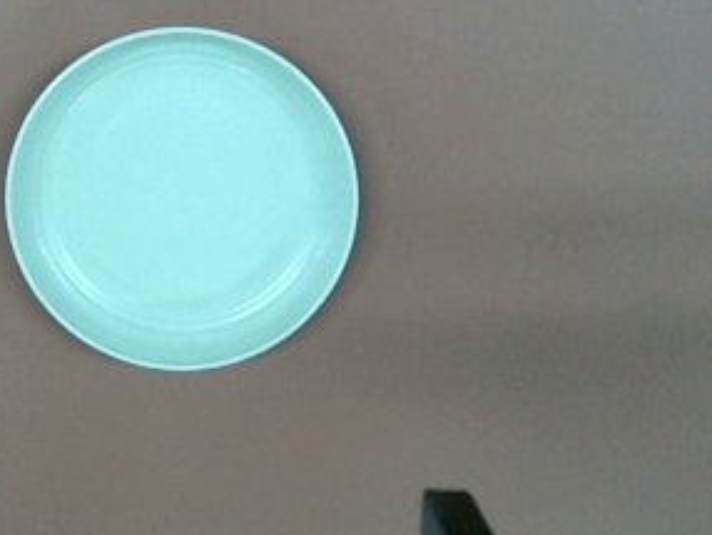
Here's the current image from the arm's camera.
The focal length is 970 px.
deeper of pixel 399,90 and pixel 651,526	pixel 651,526
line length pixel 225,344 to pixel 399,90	179 mm
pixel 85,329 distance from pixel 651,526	378 mm
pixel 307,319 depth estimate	563 mm
